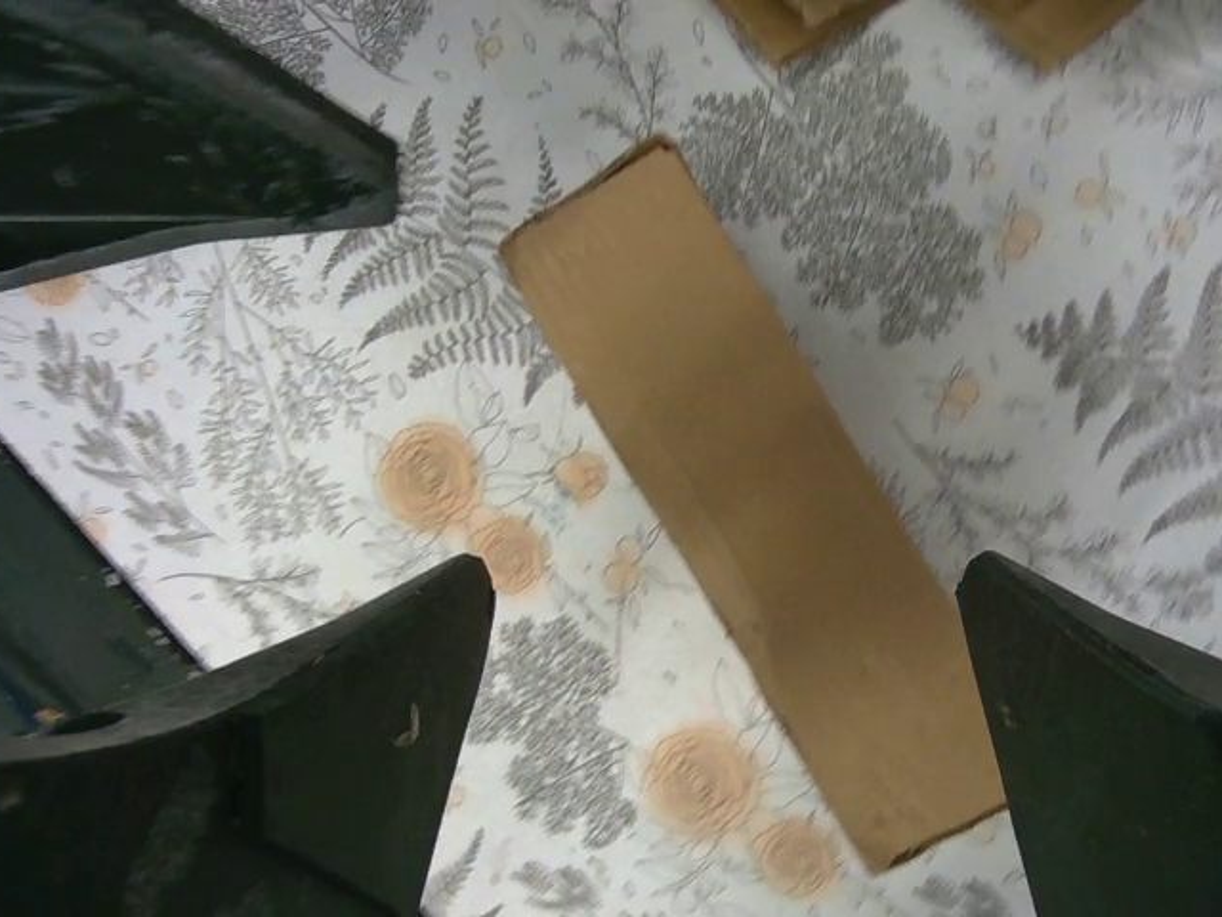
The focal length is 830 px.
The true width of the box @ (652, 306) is 4.7 centimeters.
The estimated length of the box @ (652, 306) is 17.8 centimeters.
